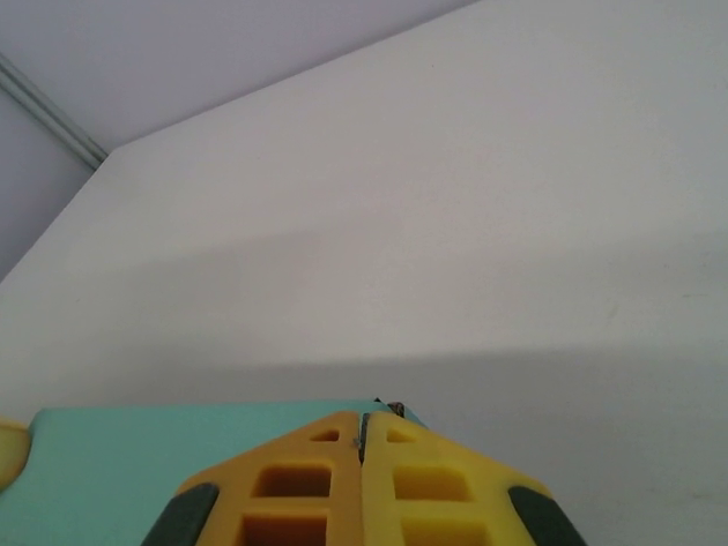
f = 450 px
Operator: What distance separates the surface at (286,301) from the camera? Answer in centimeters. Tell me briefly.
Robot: The surface at (286,301) is at a depth of 29.7 cm.
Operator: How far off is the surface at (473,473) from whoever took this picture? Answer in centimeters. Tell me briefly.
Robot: The distance from the camera to the surface at (473,473) is 6.9 cm.
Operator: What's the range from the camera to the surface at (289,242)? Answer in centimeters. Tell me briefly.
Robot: From the lens, the surface at (289,242) is about 33.6 cm away.
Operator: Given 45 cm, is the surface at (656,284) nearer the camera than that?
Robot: Yes
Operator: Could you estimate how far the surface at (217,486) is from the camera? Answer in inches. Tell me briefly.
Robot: The distance from the camera to the surface at (217,486) is 2.6 in.
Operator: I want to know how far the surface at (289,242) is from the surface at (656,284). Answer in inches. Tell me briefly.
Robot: The real-world distance between the surface at (289,242) and the surface at (656,284) is approximately 9.2 in.
